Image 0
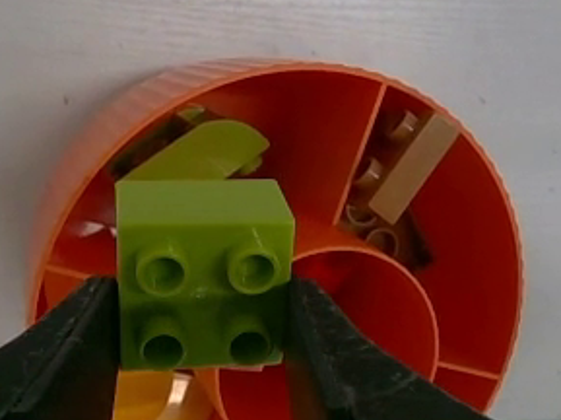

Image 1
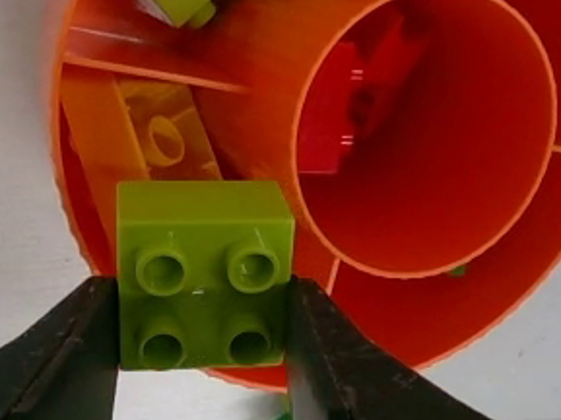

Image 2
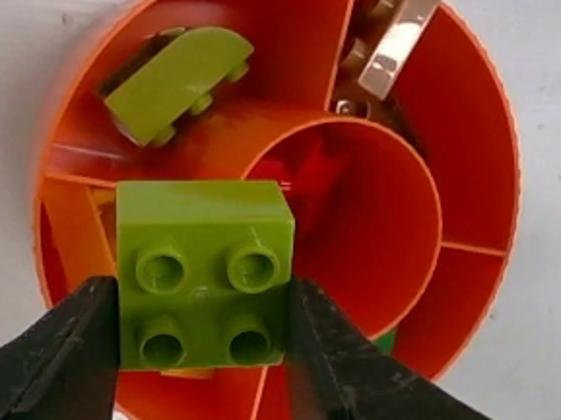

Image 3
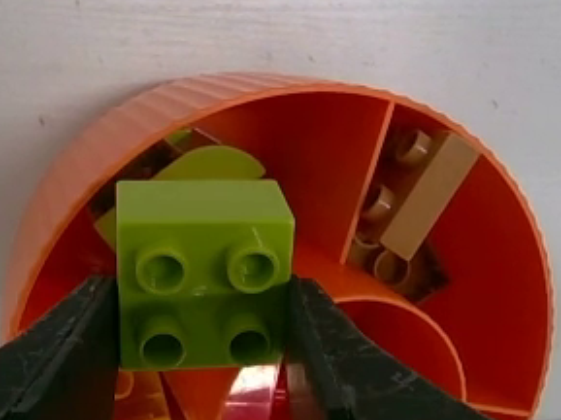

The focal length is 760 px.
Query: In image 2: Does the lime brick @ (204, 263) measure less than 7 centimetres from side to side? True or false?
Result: True.
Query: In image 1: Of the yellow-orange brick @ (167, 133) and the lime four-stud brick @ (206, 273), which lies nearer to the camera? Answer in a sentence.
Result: Of the yellow-orange brick @ (167, 133) and the lime four-stud brick @ (206, 273), the one in front from the camera's view is the lime four-stud brick.
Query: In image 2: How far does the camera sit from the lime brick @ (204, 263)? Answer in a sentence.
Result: The range from the camera to the lime brick @ (204, 263) is 13.6 centimetres.
